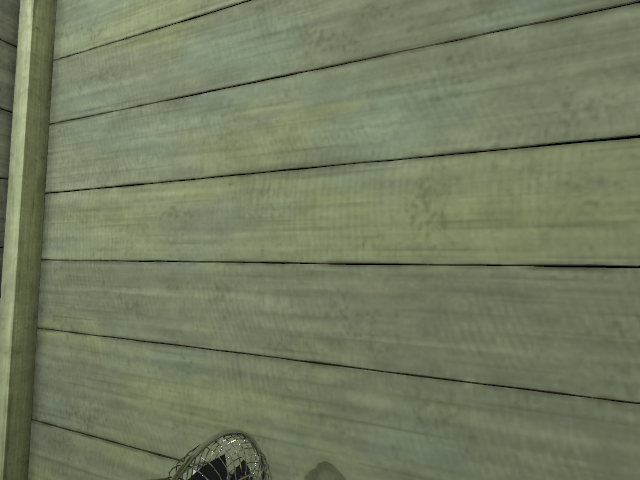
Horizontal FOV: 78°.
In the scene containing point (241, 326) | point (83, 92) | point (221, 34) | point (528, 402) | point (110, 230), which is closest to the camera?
point (528, 402)

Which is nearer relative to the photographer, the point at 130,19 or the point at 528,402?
the point at 528,402

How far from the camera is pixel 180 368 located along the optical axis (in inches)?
32.86

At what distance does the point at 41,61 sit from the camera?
1054mm

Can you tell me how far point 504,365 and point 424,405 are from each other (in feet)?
0.460

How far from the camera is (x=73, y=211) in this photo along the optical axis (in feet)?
3.312

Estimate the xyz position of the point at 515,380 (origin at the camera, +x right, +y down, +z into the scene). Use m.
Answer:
(0.289, 0.207, 0.579)

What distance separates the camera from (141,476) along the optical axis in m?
0.857

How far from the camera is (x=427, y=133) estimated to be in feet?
2.145

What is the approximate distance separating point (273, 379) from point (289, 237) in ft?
0.889

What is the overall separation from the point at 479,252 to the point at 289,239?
33.7 centimetres

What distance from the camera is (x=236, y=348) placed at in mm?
780

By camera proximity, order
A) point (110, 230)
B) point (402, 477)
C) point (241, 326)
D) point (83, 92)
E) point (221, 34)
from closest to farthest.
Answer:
point (402, 477)
point (241, 326)
point (221, 34)
point (110, 230)
point (83, 92)

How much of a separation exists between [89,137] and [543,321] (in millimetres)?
1079

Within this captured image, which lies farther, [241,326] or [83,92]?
[83,92]

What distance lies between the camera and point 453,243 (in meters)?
0.627

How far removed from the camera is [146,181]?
909 millimetres

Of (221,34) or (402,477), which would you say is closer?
(402,477)

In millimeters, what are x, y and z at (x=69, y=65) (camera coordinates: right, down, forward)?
(-673, -469, 1052)

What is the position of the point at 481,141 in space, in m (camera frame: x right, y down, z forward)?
(0.255, -0.156, 0.619)

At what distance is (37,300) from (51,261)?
11.2cm

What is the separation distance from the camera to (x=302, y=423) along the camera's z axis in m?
0.713

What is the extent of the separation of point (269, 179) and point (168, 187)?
264 mm
